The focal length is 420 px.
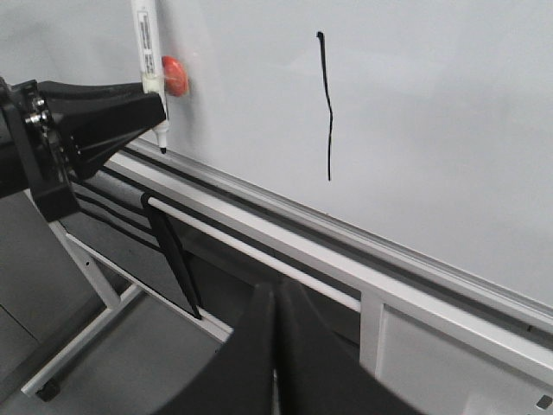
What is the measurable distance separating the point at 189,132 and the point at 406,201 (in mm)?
197

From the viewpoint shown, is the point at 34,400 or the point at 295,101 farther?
the point at 34,400

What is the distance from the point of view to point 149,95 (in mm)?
296

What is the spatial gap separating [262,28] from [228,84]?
59mm

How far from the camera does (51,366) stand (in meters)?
1.063

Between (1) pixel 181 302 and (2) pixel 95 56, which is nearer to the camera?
(2) pixel 95 56

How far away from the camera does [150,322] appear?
46.63 inches

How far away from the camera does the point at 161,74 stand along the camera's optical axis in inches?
11.76

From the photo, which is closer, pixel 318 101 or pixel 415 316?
pixel 318 101

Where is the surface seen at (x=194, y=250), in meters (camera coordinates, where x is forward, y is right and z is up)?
(0.570, -0.115, -0.070)

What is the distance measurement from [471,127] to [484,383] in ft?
0.841

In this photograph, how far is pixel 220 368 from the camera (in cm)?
7.3

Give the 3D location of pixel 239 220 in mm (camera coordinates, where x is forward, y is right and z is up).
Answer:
(402, -38, -21)

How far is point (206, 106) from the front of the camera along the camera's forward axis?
0.331 metres

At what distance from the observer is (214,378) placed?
70 mm

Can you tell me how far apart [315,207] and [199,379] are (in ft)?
0.848

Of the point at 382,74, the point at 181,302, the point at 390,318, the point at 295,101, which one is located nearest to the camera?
the point at 382,74

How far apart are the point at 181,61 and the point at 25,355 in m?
1.017

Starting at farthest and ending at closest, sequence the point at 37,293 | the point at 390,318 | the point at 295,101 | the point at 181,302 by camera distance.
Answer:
the point at 37,293
the point at 181,302
the point at 390,318
the point at 295,101

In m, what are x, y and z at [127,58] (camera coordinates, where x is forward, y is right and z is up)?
(0.371, -0.133, 0.122)

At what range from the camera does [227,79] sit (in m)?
0.297

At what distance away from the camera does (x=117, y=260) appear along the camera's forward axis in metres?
0.783
